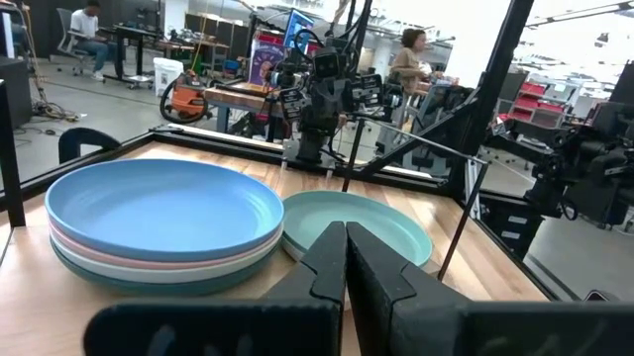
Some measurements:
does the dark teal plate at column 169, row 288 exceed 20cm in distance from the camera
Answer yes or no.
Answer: Yes.
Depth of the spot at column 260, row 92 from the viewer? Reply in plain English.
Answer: The depth of the spot at column 260, row 92 is 189.6cm.
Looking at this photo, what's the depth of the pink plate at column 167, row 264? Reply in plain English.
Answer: The depth of the pink plate at column 167, row 264 is 23.2cm.
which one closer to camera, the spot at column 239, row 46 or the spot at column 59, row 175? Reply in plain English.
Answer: In the depth comparison of the spot at column 239, row 46 and the spot at column 59, row 175, the closer one is the spot at column 59, row 175.
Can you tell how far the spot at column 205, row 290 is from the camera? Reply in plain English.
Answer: The distance from the camera to the spot at column 205, row 290 is 25.2cm.
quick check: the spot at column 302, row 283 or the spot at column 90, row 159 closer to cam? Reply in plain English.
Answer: Of the spot at column 302, row 283 and the spot at column 90, row 159, the camera is closer to the spot at column 302, row 283.
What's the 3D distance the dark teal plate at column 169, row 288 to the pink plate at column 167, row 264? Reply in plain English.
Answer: The vector from the dark teal plate at column 169, row 288 to the pink plate at column 167, row 264 has a length of 2.2cm.
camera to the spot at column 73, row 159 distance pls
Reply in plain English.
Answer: In this image, the depth of the spot at column 73, row 159 is roughly 53.5cm.
